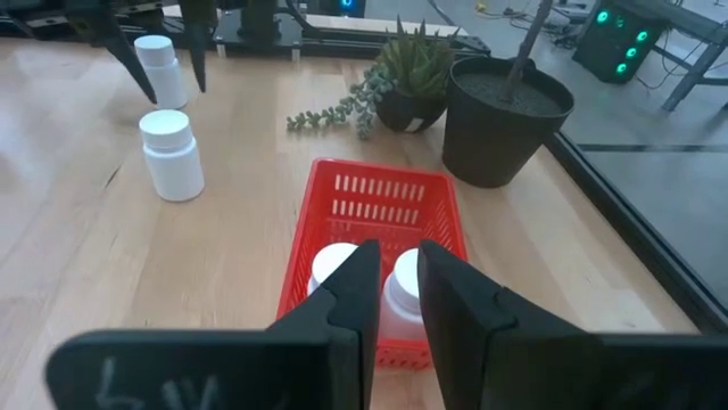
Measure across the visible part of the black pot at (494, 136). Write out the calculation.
Real span ≈ 9.8 cm
Edge pixels: (447, 117), (555, 131)
Span in the image = √((555 - 447)² + (131 - 117)²) = 109 px
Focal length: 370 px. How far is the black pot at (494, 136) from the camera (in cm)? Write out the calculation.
Depth = focal length · real span / span in the image = 370 · 9.8 / 109 = 33.3 cm
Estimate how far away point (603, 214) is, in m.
0.381
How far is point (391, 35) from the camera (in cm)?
62.8
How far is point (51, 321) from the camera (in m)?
0.234
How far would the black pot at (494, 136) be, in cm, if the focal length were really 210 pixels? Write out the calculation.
Depth = focal length · real span / span in the image = 210 · 9.8 / 109 = 18.9 cm
